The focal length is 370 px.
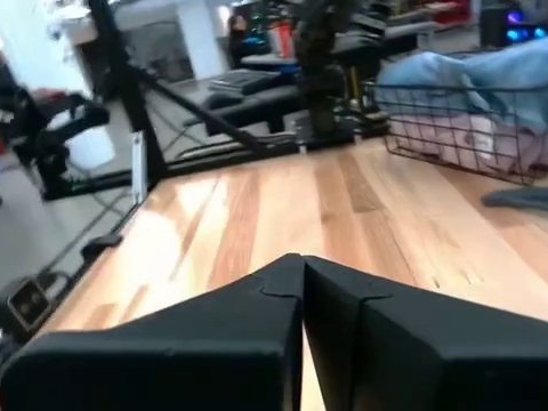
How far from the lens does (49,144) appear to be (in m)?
0.781

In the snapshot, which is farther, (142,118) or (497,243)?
(142,118)

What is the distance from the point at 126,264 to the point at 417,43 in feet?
3.455

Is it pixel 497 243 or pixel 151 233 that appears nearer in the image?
pixel 497 243

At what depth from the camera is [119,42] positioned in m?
0.685

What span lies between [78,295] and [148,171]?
0.383 m

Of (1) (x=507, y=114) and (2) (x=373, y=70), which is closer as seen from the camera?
(1) (x=507, y=114)

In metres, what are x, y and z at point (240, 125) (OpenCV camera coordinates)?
(-0.093, -0.221, 1.021)

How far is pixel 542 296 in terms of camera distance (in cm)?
29.2

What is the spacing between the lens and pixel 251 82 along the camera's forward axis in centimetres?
113.6

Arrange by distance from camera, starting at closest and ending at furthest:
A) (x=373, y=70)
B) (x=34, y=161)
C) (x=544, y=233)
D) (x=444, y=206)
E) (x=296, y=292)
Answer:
(x=296, y=292)
(x=544, y=233)
(x=444, y=206)
(x=34, y=161)
(x=373, y=70)

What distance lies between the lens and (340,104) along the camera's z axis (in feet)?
2.410

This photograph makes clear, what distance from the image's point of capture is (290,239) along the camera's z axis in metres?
0.456

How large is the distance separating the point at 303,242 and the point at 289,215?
8.0 cm

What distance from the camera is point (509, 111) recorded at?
16.33 inches

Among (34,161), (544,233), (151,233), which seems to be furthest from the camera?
(34,161)

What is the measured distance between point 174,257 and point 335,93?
1.470 feet

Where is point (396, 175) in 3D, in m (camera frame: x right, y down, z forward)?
(0.183, -0.045, 0.555)

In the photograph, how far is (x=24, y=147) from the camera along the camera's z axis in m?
0.762

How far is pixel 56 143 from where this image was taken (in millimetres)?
789

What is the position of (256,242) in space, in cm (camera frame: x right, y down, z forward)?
(-2.2, 4.7, 46.5)

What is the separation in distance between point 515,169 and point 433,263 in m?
0.199

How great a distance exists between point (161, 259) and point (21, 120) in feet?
1.426
